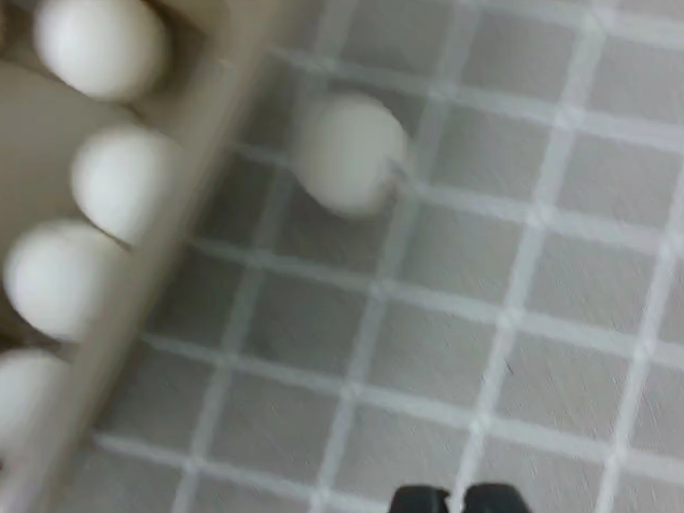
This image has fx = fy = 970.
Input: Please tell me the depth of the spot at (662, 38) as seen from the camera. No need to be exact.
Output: 347 millimetres
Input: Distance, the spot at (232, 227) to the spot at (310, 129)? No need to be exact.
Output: 52 millimetres
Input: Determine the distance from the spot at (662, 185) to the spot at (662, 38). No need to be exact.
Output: 54 millimetres
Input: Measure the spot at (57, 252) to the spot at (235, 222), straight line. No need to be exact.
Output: 62 millimetres
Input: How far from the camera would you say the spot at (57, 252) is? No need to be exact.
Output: 349 millimetres
